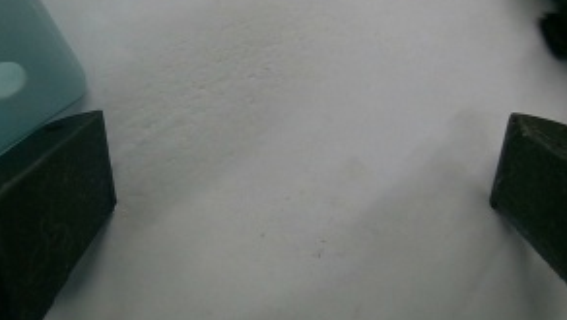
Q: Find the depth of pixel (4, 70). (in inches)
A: 3.2
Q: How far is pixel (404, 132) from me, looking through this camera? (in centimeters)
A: 10.7
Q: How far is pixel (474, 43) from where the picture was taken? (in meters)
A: 0.120
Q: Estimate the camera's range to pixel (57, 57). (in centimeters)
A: 9.0
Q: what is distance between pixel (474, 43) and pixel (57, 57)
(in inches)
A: 4.3
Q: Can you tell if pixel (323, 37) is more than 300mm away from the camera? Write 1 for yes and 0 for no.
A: 0
